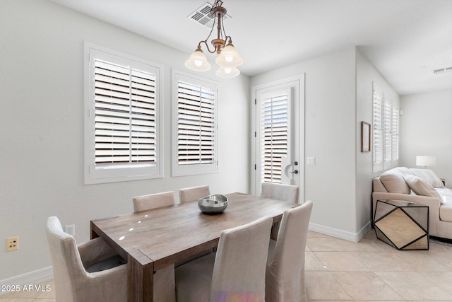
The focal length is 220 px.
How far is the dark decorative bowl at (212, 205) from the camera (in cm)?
184.3
